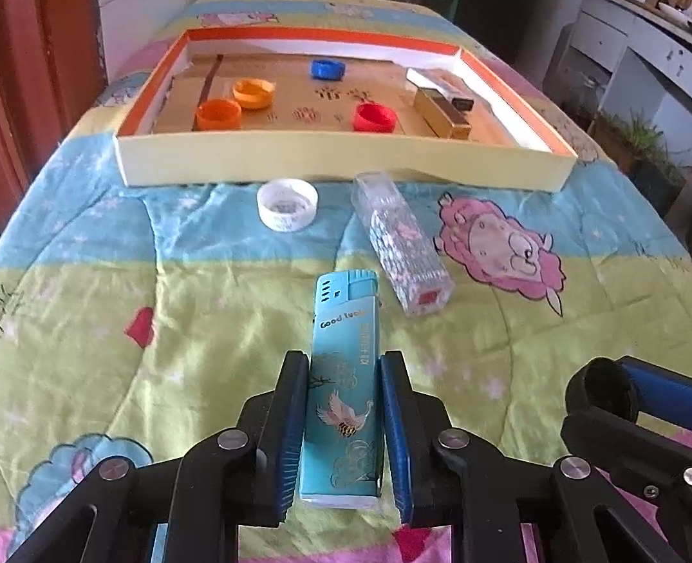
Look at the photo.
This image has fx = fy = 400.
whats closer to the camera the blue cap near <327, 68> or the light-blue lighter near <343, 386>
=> the light-blue lighter
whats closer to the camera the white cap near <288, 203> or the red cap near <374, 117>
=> the white cap
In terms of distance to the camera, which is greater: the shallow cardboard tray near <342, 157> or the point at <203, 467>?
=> the shallow cardboard tray near <342, 157>
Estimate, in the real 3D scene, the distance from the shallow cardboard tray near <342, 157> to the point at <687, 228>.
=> 144.6 cm
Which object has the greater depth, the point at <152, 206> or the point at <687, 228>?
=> the point at <687, 228>
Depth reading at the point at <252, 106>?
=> 25.6 cm
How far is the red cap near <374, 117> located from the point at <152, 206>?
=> 17.0 cm
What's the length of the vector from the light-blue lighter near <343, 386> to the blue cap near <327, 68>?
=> 27.9 cm
